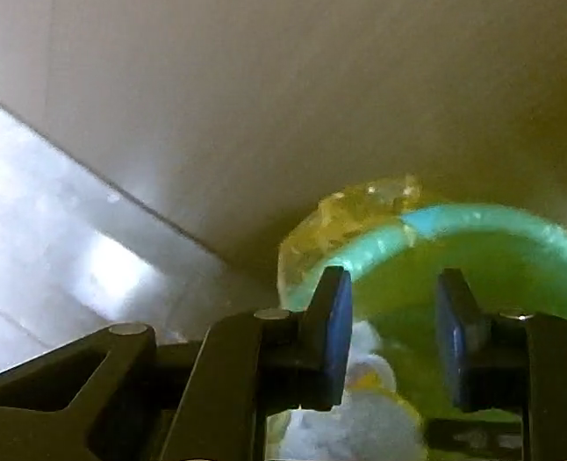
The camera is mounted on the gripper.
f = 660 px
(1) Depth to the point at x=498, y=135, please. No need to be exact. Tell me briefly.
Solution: The distance from the camera to the point at x=498, y=135 is 33 cm.
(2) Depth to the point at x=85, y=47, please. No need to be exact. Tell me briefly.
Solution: The distance from the camera to the point at x=85, y=47 is 44 cm.
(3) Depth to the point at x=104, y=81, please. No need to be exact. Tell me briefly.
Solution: The distance from the camera to the point at x=104, y=81 is 47 cm.
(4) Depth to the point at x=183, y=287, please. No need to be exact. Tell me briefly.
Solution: The distance from the camera to the point at x=183, y=287 is 75 cm.
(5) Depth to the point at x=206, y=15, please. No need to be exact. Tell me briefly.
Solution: The distance from the camera to the point at x=206, y=15 is 34 cm.
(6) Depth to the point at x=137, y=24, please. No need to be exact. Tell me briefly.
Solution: The distance from the camera to the point at x=137, y=24 is 38 cm.
